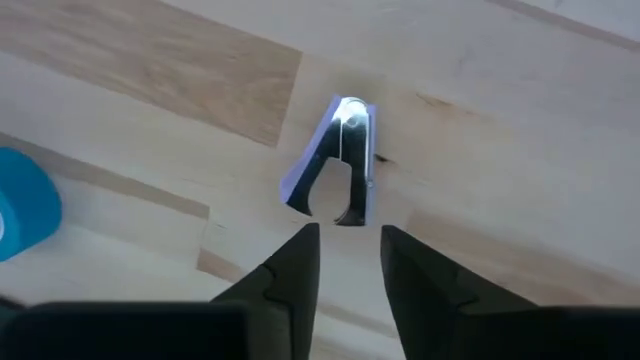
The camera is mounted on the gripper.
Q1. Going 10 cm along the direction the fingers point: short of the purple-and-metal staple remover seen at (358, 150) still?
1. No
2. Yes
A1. 1

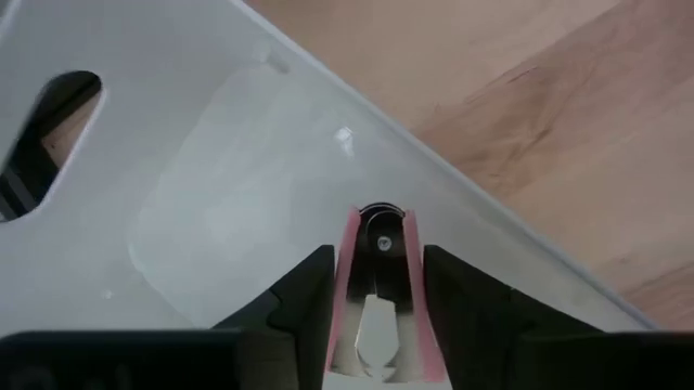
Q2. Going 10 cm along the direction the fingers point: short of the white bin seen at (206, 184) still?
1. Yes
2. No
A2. 2

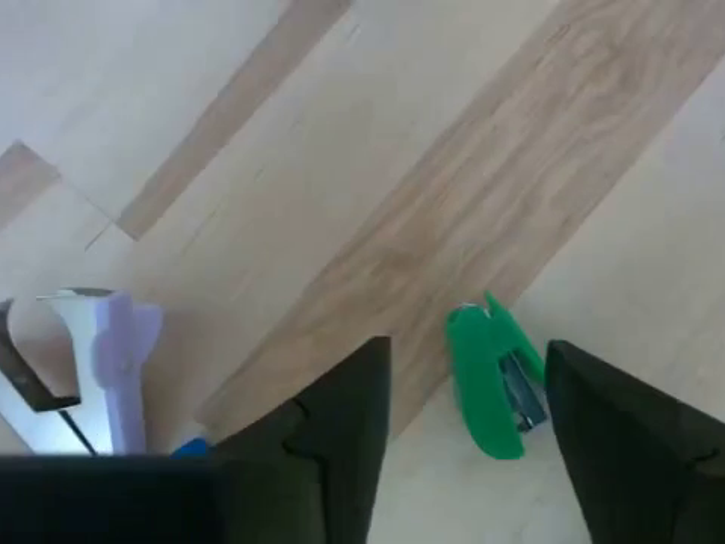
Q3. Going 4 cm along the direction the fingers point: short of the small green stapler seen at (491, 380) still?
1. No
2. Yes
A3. 1

